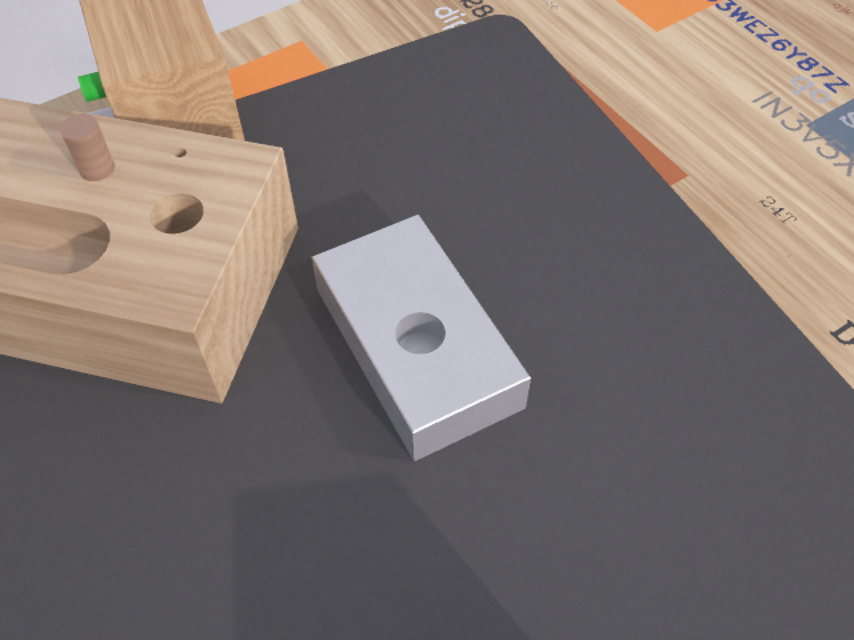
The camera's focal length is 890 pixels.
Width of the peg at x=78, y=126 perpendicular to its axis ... 1.2 cm
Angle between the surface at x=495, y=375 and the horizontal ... 0 degrees
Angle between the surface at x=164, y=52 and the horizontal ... 0 degrees
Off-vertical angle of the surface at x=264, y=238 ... 0 degrees
